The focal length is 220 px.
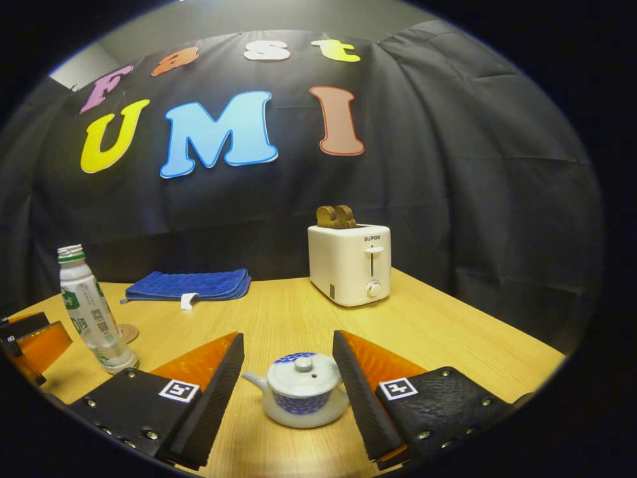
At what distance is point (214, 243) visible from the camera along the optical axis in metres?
0.543

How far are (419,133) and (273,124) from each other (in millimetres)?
483

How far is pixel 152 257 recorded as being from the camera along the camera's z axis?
505mm

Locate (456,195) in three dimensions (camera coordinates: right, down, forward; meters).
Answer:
(0.405, -0.141, 0.509)

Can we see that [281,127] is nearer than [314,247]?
No

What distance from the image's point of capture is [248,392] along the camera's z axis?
0.152 m

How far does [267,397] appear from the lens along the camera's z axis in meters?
0.115

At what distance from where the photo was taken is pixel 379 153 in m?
0.639

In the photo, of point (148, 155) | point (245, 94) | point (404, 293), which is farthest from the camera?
point (245, 94)

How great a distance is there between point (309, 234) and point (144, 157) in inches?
23.46

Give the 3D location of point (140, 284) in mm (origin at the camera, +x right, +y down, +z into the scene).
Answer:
(-480, 142, 414)

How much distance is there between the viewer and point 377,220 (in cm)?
64.4

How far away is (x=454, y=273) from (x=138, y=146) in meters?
1.072

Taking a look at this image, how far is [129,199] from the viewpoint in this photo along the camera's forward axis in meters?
0.456

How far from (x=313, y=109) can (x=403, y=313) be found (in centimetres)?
68.6

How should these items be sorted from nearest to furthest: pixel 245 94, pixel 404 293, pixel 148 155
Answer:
pixel 404 293 → pixel 148 155 → pixel 245 94

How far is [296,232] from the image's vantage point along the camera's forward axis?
58.9cm

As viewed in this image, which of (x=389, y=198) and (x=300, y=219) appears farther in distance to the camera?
(x=389, y=198)

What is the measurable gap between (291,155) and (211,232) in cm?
33.9

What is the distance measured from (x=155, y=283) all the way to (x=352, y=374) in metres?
0.581

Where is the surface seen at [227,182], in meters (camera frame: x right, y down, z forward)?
(-0.247, -0.180, 0.528)

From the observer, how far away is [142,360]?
0.162 meters

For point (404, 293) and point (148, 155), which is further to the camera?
point (148, 155)
